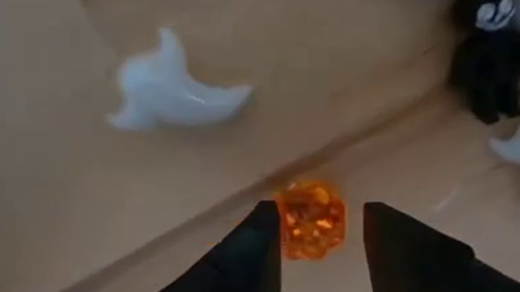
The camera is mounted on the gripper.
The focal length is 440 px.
> If the camera were pointing due south, would the orange trinket be west or east of the lone white ghost?
West
> Project the centers of the orange trinket and the lone white ghost onto the image's horizontal axis. Which end of the resulting interval, left or right, comes from the orange trinket?
Right
> With pixel rows counted downward from the top edge, which has the larger row number, the orange trinket or the lone white ghost?
The orange trinket
